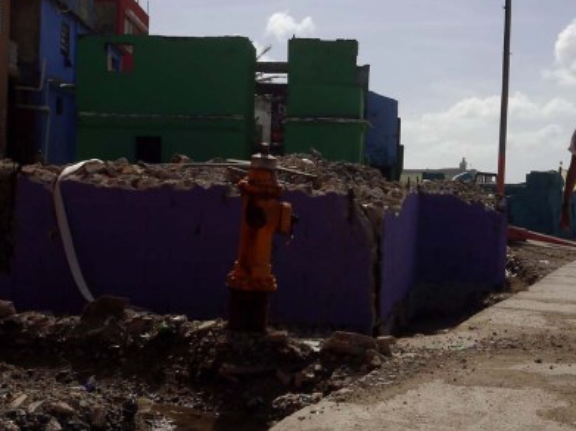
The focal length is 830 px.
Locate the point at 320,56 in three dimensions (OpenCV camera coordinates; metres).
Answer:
(0.95, -4.66, 24.27)

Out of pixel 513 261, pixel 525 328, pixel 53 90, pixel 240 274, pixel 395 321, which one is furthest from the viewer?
pixel 53 90

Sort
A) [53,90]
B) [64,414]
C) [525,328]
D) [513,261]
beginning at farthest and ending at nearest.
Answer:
[53,90]
[513,261]
[525,328]
[64,414]

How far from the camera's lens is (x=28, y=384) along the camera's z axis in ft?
13.5

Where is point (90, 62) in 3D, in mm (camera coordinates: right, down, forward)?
(-5436, -4238, 23339)

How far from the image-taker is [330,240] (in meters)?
5.80

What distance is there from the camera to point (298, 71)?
2443 centimetres

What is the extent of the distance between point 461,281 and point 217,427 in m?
5.14

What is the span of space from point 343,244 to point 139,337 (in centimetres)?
154

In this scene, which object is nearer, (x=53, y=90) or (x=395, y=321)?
(x=395, y=321)

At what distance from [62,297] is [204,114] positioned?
56.4ft

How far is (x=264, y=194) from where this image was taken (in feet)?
14.0

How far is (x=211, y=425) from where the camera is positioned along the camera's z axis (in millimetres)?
4224

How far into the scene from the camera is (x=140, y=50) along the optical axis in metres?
23.1

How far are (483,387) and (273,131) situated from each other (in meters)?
26.7

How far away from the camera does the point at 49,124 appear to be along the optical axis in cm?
2363

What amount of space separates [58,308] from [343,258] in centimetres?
217

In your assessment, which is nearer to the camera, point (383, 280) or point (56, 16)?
point (383, 280)

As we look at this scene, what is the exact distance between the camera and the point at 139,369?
196 inches

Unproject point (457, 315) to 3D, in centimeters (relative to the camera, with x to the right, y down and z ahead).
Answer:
(174, 103, 845)

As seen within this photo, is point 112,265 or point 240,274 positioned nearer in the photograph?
point 240,274

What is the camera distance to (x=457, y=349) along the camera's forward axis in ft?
15.6

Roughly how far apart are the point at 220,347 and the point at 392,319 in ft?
8.39
